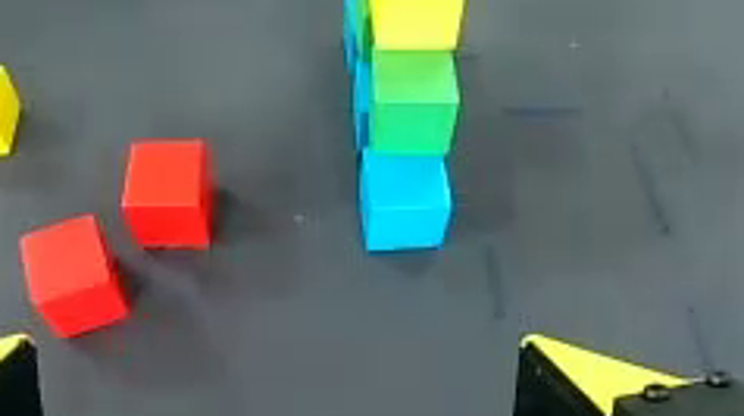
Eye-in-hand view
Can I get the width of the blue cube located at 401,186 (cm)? 3.3 centimeters
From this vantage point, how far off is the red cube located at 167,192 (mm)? 240 millimeters
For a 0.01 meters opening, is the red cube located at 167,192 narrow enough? No
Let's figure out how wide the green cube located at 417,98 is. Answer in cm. 3.0 centimeters
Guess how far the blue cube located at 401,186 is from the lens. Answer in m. 0.238 meters
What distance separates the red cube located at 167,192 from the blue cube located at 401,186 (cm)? 8.6 centimeters
